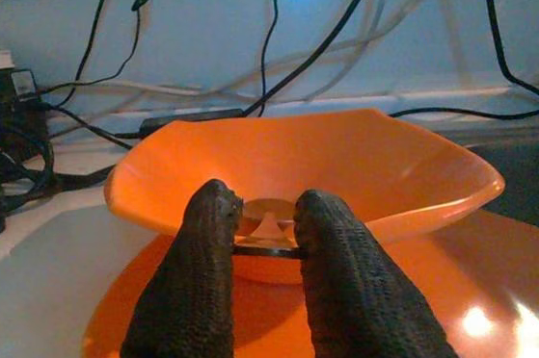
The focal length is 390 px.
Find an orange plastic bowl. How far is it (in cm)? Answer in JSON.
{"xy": [409, 183], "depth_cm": 22.7}
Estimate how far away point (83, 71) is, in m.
0.52
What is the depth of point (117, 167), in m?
0.22
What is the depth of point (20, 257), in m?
0.27
